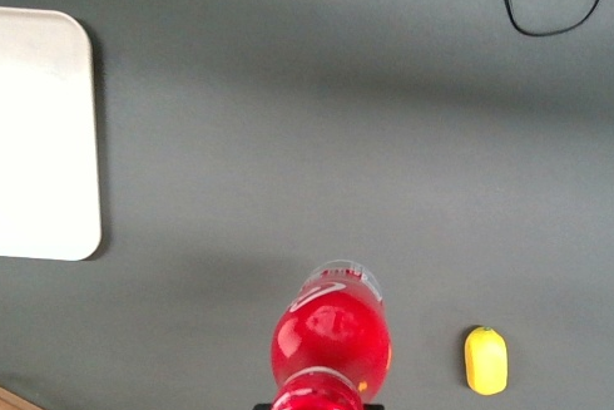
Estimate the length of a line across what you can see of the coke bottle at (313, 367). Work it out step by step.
Actual size: about 4.3 cm
Opposite edges: (271, 353), (379, 389)
Size in pixels = sqrt((379 - 271)^2 + (389 - 353)^2) = 114 px
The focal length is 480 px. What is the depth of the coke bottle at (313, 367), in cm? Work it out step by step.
Distance from the camera = focal length * actual size / size in pixels = 480 * 4.3 / 114 = 18.1 cm
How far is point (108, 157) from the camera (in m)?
0.539
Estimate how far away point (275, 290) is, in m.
0.576
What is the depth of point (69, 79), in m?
0.519
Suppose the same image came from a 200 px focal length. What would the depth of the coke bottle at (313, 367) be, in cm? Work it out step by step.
Distance from the camera = focal length * actual size / size in pixels = 200 * 4.3 / 114 = 7.5 cm
